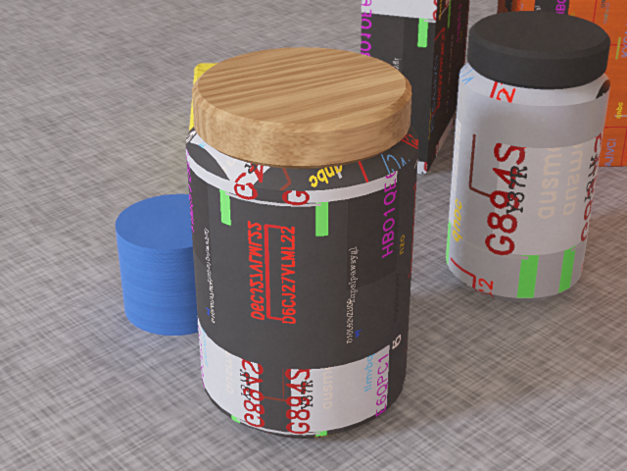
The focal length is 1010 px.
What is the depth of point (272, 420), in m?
0.354
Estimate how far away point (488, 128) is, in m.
0.403
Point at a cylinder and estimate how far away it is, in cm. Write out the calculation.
Position in the image: (158, 265)
Edges: (151, 197), (160, 333)
Size in pixels = √((160 - 151)² + (333 - 197)²) = 136 px
Actual size ≈ 5.9 cm
Distance from the camera = focal length · actual size / size in pixels = 1010 · 5.9 / 136 = 43.8 cm
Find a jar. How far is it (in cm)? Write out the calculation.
Position in the image: (526, 153)
Edges: (512, 301), (541, 11)
Size in pixels = √((541 - 512)² + (301 - 11)²) = 291 px
Actual size ≈ 12.2 cm
Distance from the camera = focal length · actual size / size in pixels = 1010 · 12.2 / 291 = 42.3 cm
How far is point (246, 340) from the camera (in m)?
0.341
